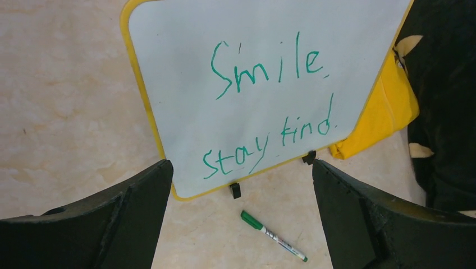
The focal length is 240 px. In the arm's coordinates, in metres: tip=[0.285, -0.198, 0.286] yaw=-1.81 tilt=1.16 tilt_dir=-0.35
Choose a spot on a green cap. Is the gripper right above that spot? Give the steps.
Green cap: pixel (247, 218)
Where the gripper would land: (203, 188)
Error right in the picture ≈ 0.078 m
Error up in the picture ≈ -0.046 m
Picture right, in the arm's axes = (cos(yaw), sin(yaw)) = (cos(-1.81), sin(-1.81)) = (-0.237, -0.972)
Picture up, in the arm's axes = (-sin(yaw), cos(yaw)) = (0.972, -0.237)
Move = error right × picture right + error up × picture up = 0.078 × (-0.237, -0.972) + (-0.046) × (0.972, -0.237) = (-0.063, -0.065) m
Target = tip + move = (0.285, -0.198) + (-0.063, -0.065) = (0.222, -0.263) m
Length of the move = √((-0.063)² + (-0.065)²) = 0.091 m
Lined up (within 0.02 m)? 0.091 ≥ 0.02, so no
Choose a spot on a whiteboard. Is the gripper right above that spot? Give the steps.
Whiteboard: pixel (260, 67)
Where the gripper would land: (203, 188)
Error right in the picture ≈ 0.042 m
Error up in the picture ≈ 0.122 m
Picture right, in the arm's axes = (cos(yaw), sin(yaw)) = (cos(-1.81), sin(-1.81)) = (-0.237, -0.972)
Picture up, in the arm's axes = (-sin(yaw), cos(yaw)) = (0.972, -0.237)
Move = error right × picture right + error up × picture up = 0.042 × (-0.237, -0.972) + 0.122 × (0.972, -0.237) = (0.109, -0.070) m
Target = tip + move = (0.285, -0.198) + (0.109, -0.070) = (0.394, -0.268) m
Length of the move = √(0.109² + (-0.070)²) = 0.130 m
Lined up (within 0.02 m)? 0.130 ≥ 0.02, so no
